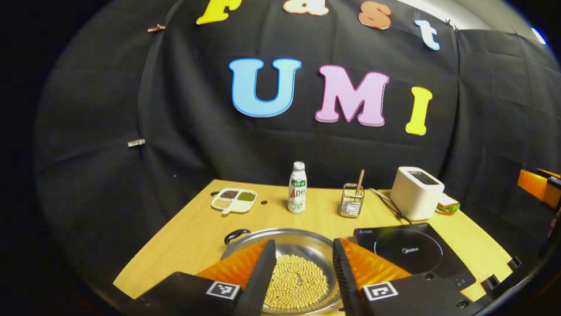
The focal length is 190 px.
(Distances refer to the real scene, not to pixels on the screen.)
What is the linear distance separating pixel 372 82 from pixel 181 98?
100.9 centimetres

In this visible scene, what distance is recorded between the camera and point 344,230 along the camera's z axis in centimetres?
53.0

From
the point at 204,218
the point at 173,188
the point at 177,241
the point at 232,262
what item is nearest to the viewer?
the point at 232,262

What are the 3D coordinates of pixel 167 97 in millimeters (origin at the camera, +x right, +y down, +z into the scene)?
(-648, -372, 844)

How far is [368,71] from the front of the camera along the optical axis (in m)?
0.768

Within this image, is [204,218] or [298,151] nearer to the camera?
[204,218]

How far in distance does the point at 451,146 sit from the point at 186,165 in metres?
1.643

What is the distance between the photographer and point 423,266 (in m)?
0.255

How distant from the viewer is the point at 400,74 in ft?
2.464

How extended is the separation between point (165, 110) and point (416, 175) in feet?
4.260

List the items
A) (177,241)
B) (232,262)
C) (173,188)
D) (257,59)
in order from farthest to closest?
(173,188) → (257,59) → (177,241) → (232,262)

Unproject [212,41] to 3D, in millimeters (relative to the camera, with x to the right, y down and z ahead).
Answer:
(-396, -703, 766)

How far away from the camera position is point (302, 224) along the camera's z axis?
582 mm

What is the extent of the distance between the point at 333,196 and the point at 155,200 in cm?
103.1

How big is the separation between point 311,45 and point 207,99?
24.08 inches

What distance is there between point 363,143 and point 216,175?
0.794m

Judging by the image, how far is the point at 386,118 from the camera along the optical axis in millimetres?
825

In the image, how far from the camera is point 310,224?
0.577 metres

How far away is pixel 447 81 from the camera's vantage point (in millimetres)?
713

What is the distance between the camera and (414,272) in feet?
0.814

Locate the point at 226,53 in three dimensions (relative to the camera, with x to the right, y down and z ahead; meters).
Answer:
(-0.301, -0.607, 0.787)

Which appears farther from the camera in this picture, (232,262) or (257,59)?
(257,59)

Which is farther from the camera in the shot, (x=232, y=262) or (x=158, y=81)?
(x=158, y=81)
